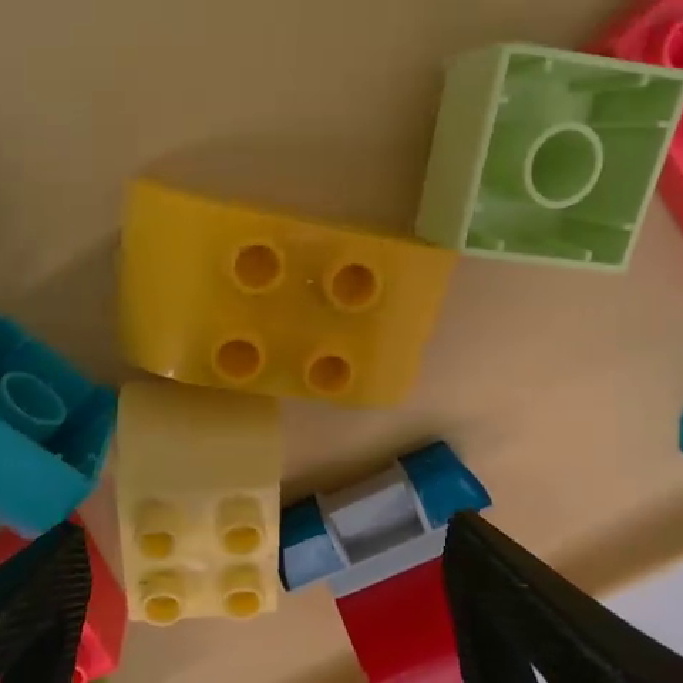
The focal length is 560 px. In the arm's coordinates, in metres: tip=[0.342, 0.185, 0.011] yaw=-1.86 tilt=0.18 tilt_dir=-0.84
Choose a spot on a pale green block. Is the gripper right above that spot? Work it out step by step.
Pale green block: pixel (565, 160)
Spot straight below the gripper: (259, 500)
Error right in the image ≈ 0.052 m
Error up in the image ≈ 0.063 m
Image right, in the arm's axes = (cos(yaw), sin(yaw)) = (cos(-1.86), sin(-1.86)) = (-0.285, -0.958)
Image up, in the arm's axes = (-sin(yaw), cos(yaw)) = (0.958, -0.285)
Move = error right * image right + error up * image up = 0.052 * (-0.285, -0.958) + 0.063 * (0.958, -0.285) = (0.046, -0.068) m
New position = tip + move = (0.342, 0.185) + (0.046, -0.068) = (0.388, 0.117) m
Distance to move = sqrt(0.046^2 + (-0.068)^2) = 0.082 m
Lined up (within 0.02 m)? 0.082 >= 0.02, so no
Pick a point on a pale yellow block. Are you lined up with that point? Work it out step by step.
Pale yellow block: pixel (198, 498)
Spot straight below the gripper: (259, 500)
Error right in the image ≈ -0.012 m
Error up in the image ≈ 0.001 m
Image right, in the arm's axes = (cos(yaw), sin(yaw)) = (cos(-1.86), sin(-1.86)) = (-0.285, -0.958)
Image up, in the arm's axes = (-sin(yaw), cos(yaw)) = (0.958, -0.285)
Move = error right * image right + error up * image up = -0.012 * (-0.285, -0.958) + 0.001 * (0.958, -0.285) = (0.004, 0.011) m
New position = tip + move = (0.342, 0.185) + (0.004, 0.011) = (0.346, 0.196) m
Distance to move = sqrt(0.004^2 + 0.011^2) = 0.012 m
Lined up (within 0.02 m)? 0.012 < 0.02, so yes
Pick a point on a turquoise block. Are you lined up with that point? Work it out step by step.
Turquoise block: pixel (10, 420)
Spot straight below the gripper: (259, 500)
Error right in the image ≈ -0.043 m
Error up in the image ≈ 0.021 m
Image right, in the arm's axes = (cos(yaw), sin(yaw)) = (cos(-1.86), sin(-1.86)) = (-0.285, -0.958)
Image up, in the arm's axes = (-sin(yaw), cos(yaw)) = (0.958, -0.285)
Move = error right * image right + error up * image up = -0.043 * (-0.285, -0.958) + 0.021 * (0.958, -0.285) = (0.032, 0.035) m
New position = tip + move = (0.342, 0.185) + (0.032, 0.035) = (0.374, 0.220) m
Distance to move = sqrt(0.032^2 + 0.035^2) = 0.047 m
Lined up (within 0.02 m)? 0.047 >= 0.02, so no
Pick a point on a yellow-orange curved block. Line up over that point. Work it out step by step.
Yellow-orange curved block: pixel (281, 296)
Spot straight below the gripper: (259, 500)
Error right in the image ≈ 0.004 m
Error up in the image ≈ 0.041 m
Image right, in the arm's axes = (cos(yaw), sin(yaw)) = (cos(-1.86), sin(-1.86)) = (-0.285, -0.958)
Image up, in the arm's axes = (-sin(yaw), cos(yaw)) = (0.958, -0.285)
Move = error right * image right + error up * image up = 0.004 * (-0.285, -0.958) + 0.041 * (0.958, -0.285) = (0.038, -0.016) m
New position = tip + move = (0.342, 0.185) + (0.038, -0.016) = (0.380, 0.169) m
Distance to move = sqrt(0.038^2 + (-0.016)^2) = 0.041 m
Lined up before moving (within 0.02 m)? 0.041 >= 0.02, so no
